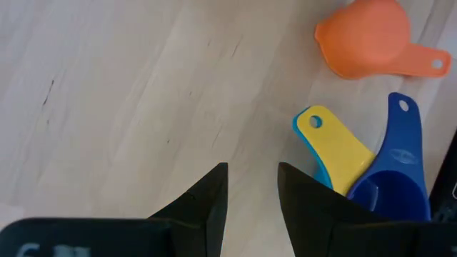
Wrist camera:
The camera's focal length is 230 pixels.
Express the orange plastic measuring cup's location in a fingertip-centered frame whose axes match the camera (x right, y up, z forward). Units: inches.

(4.0, 3.9, 3.3)

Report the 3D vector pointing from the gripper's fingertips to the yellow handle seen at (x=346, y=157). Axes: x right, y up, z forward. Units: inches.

(3.0, 0.0, 2.5)

